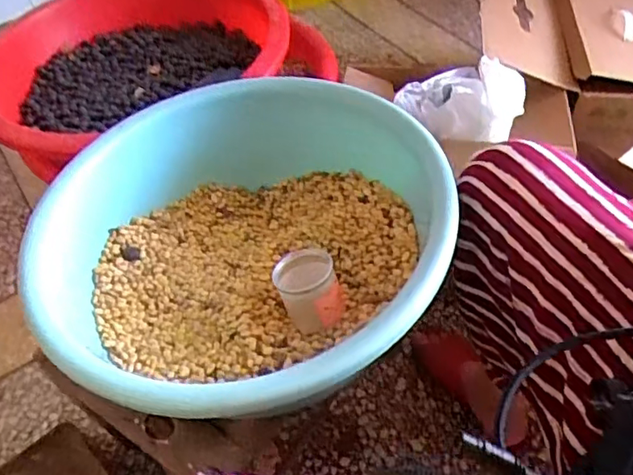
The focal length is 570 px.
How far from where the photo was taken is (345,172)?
667mm

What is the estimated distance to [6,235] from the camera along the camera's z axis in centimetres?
116.1

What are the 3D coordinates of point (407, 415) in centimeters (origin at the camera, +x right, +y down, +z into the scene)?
(13.5, 26.7, 84.6)

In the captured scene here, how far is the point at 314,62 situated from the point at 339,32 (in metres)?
0.572

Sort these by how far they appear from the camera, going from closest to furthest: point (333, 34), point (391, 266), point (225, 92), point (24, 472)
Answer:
point (391, 266), point (225, 92), point (24, 472), point (333, 34)

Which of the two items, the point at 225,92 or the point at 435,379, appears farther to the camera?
the point at 435,379

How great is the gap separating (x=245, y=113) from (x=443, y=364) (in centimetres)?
51.7

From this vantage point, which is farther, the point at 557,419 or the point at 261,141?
the point at 261,141

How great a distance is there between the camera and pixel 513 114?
0.912 metres

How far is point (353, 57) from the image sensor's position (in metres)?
1.759

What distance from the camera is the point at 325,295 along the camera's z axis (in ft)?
1.669

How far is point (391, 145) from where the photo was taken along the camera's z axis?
60.3 cm

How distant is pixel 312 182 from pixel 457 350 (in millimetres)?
406

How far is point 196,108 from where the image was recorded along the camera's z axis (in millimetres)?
670

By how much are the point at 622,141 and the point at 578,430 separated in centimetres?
69.9

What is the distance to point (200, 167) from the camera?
0.753 metres

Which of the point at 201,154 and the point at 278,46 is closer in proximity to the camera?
the point at 201,154

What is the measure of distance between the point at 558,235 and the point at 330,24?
1.379 metres

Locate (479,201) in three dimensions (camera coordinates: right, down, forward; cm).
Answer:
(14.5, -3.2, 50.4)

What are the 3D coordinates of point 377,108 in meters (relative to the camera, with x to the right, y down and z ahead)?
(0.063, -0.134, 0.586)

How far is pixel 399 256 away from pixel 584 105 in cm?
61.0

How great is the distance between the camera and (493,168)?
0.500 m

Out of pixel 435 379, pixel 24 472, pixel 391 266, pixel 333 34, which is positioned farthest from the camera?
pixel 333 34
